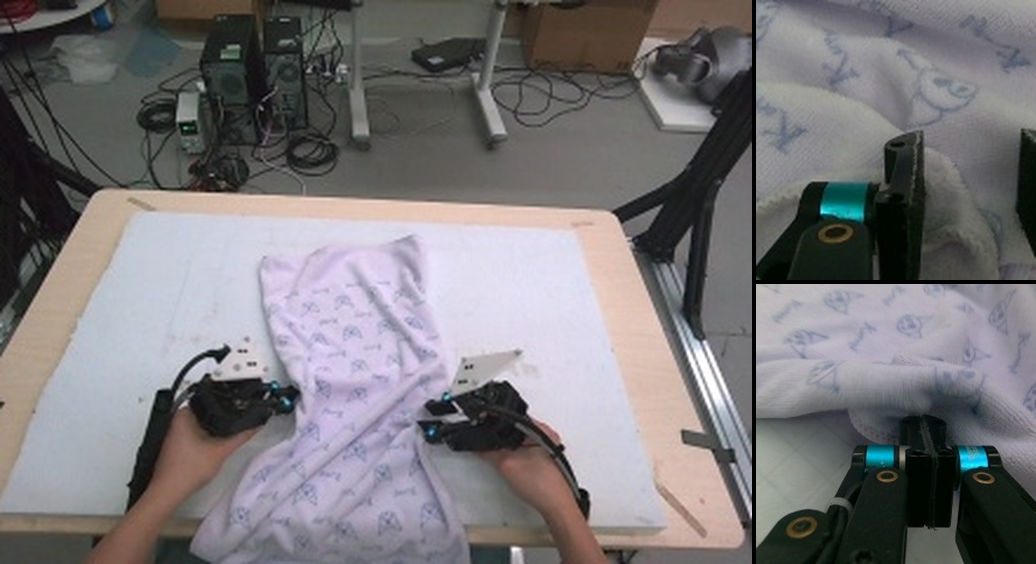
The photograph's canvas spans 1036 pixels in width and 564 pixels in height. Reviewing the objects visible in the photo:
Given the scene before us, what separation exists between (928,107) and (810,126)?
32 mm

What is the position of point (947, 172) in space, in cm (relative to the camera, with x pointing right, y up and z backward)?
(1.4, -0.9, -10.6)

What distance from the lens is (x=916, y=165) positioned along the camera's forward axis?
88 mm

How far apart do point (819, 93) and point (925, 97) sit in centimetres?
3.0

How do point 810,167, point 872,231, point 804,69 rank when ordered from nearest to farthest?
point 872,231, point 810,167, point 804,69

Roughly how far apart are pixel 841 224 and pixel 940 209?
3.4 centimetres

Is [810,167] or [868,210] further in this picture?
[810,167]

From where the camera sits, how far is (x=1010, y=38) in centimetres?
13.0

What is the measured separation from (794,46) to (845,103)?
40mm

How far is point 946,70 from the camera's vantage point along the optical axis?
13.8 cm

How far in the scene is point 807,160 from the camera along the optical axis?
4.34 inches

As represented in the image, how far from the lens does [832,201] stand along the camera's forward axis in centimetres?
8.5

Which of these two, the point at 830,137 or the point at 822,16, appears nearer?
the point at 830,137

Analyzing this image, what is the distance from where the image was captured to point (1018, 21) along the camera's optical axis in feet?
0.418

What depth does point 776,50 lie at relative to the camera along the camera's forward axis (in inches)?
5.76

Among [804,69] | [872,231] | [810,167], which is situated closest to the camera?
[872,231]

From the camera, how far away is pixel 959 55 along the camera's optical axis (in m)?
0.140

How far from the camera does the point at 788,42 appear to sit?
0.477 feet

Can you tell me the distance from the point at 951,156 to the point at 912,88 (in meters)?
0.023

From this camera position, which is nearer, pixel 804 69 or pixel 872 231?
pixel 872 231

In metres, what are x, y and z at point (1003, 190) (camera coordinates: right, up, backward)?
(0.029, -0.014, -0.109)

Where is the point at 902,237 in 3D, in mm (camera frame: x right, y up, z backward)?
(1, -17, -71)
